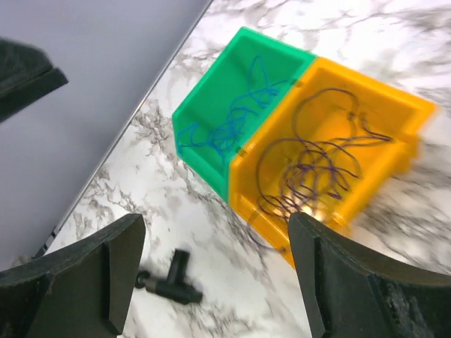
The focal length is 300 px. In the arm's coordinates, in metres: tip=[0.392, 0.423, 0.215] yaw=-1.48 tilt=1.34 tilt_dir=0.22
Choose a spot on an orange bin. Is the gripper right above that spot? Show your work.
Orange bin: at (395, 112)
Going straight down, the gripper lands at: (311, 269)
Gap right in the image ≈ 0.105 m
Gap up in the image ≈ 0.119 m
Image right, in the arm's axes = (cos(yaw), sin(yaw)) = (cos(-1.48), sin(-1.48)) = (0.091, -0.996)
Image up, in the arm's axes = (-sin(yaw), cos(yaw)) = (0.996, 0.091)
Move = gap right × image right + gap up × image up = 0.105 × (0.091, -0.996) + 0.119 × (0.996, 0.091) = (0.128, -0.094) m
New position = tip + move = (0.392, 0.423) + (0.128, -0.094) = (0.520, 0.329) m
Length of the move = √(0.128² + (-0.094)²) = 0.159 m
Lined up (within 0.02 m)? 0.159 ≥ 0.02, so no
